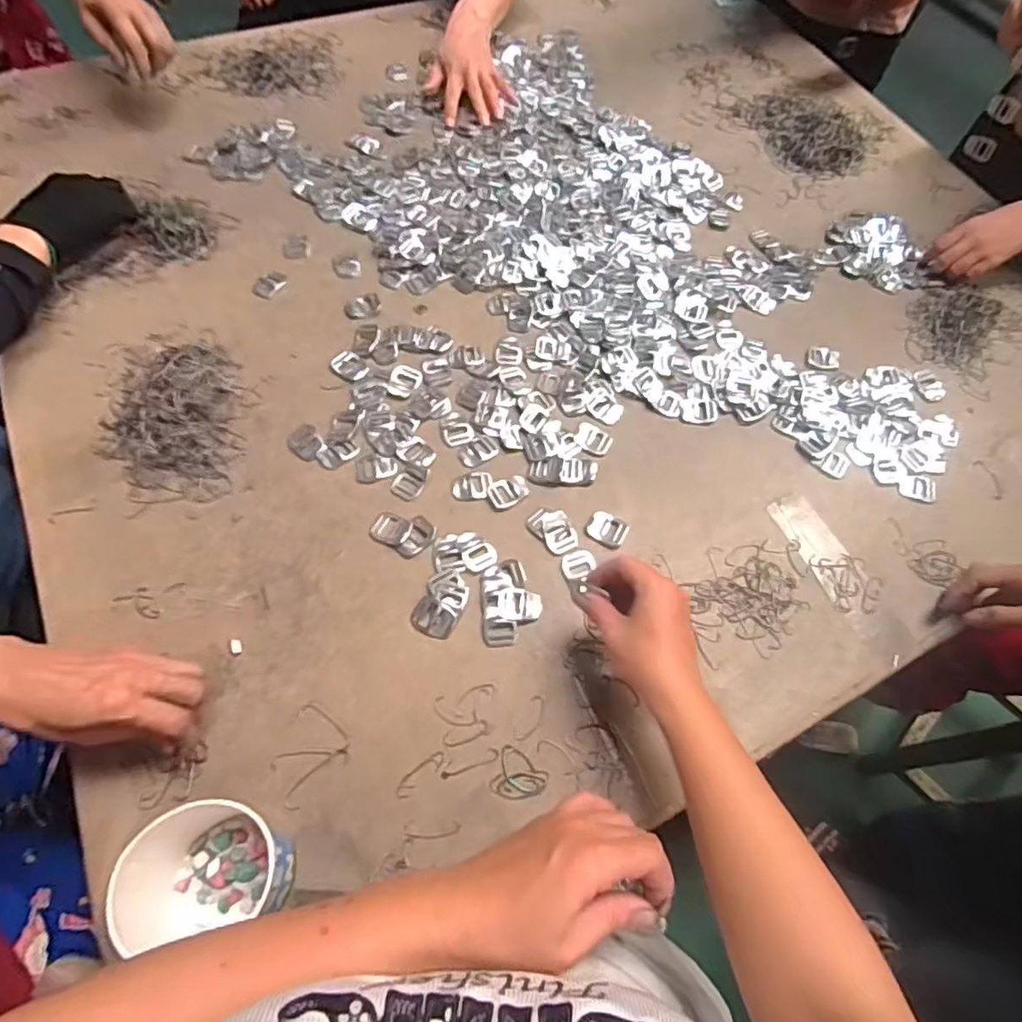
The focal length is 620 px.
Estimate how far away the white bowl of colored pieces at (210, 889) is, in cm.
42.6
